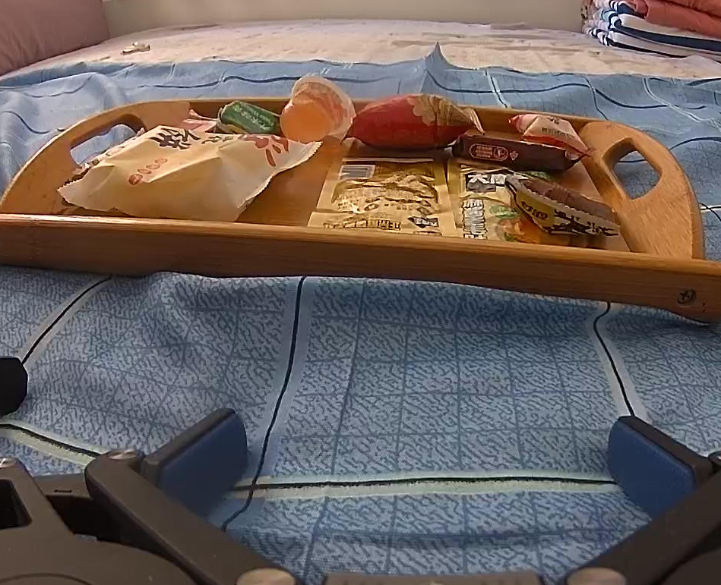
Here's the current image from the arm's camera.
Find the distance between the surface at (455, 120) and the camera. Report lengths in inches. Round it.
13 in
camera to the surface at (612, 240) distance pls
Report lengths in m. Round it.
0.24 m
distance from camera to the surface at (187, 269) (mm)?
224 mm
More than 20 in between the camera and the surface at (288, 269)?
No
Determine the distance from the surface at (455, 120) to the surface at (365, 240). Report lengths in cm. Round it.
16 cm
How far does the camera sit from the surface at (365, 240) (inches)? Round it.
8 in
